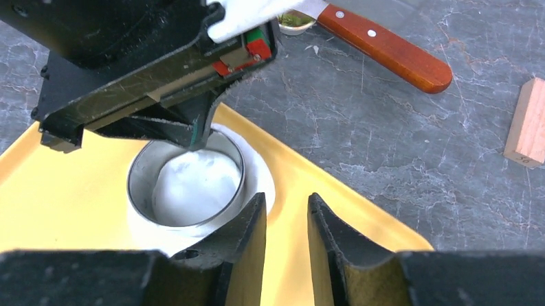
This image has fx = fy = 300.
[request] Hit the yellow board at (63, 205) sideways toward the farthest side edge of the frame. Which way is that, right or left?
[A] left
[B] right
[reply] B
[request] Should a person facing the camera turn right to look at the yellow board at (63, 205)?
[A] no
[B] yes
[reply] B
